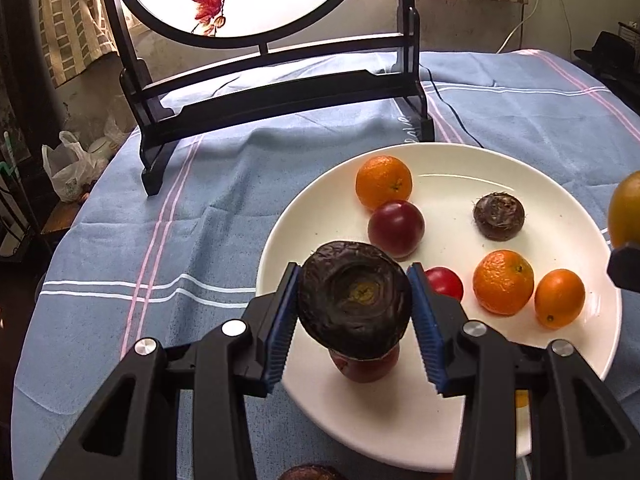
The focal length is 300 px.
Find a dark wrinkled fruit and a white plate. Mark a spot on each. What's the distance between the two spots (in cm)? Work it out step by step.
Dark wrinkled fruit: pixel (353, 291), depth ≈ 10.2 cm
White plate: pixel (394, 420), depth ≈ 13.3 cm
Offset in the image plane ≈ 9.4 cm
Depth offset = 13.3 − 10.2 = 3.1 cm
Distance = √(offset in the image plane² + depth offset²) = √(9.4² + 3.1²) = 9.9 cm
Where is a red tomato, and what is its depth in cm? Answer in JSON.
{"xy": [444, 280], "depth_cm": 17.3}
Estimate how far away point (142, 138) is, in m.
0.302
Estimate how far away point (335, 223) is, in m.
0.241
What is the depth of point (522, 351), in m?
0.069
